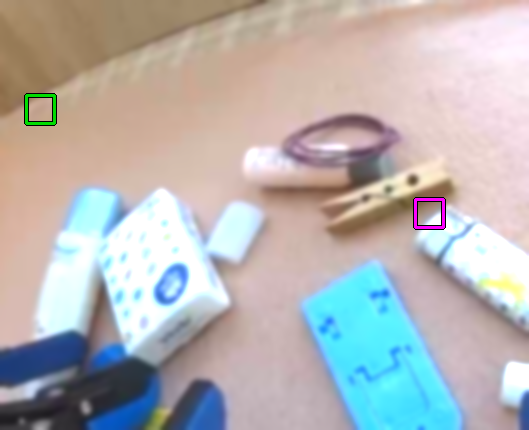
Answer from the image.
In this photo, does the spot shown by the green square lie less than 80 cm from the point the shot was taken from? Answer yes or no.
Yes.
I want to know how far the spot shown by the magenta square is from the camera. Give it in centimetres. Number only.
19.6
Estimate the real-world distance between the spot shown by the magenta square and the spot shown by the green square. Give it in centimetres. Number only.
45.2
